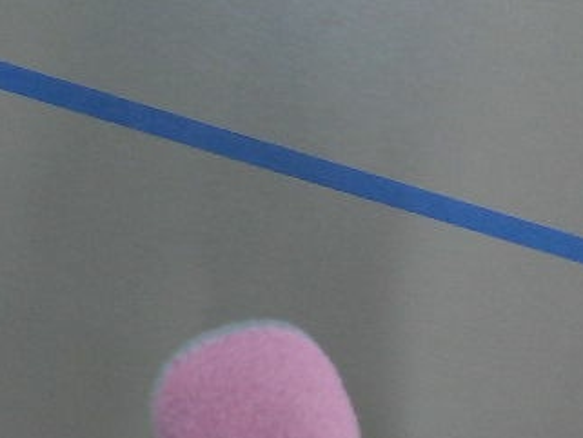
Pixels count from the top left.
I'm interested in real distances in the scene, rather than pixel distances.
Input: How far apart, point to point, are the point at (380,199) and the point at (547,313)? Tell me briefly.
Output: Around 8.4 centimetres.
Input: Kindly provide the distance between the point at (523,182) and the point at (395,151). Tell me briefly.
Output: It's about 5.5 centimetres.
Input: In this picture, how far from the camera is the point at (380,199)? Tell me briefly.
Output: 33.7 centimetres, roughly.
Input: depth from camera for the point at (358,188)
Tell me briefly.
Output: 33.6 centimetres or so.
